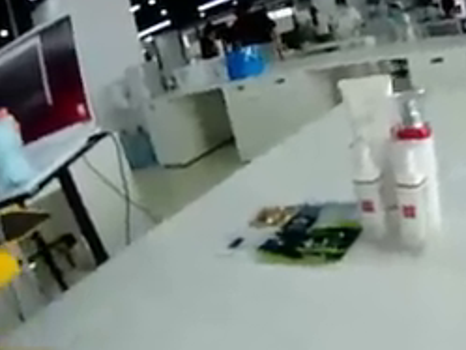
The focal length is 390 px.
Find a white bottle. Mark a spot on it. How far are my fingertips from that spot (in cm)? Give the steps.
Where the fingertips would meet: at (310, 348), depth ~ 12.8 cm
White bottle: at (369, 182), depth ~ 41.5 cm
Forward = object depth - fingertip depth = 41.5 - 12.8 = 28.7 cm
Right of the fingertips ~ 8.8 cm
Down from the fingertips ~ -6.2 cm
Total distance = sqrt(forward**2 + right**2 + down**2) = sqrt(28.7**2 + 8.8**2 + (-6.2)**2) = 30.7 cm
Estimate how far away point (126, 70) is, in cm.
438.2
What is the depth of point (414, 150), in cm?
38.1
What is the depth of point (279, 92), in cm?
293.0
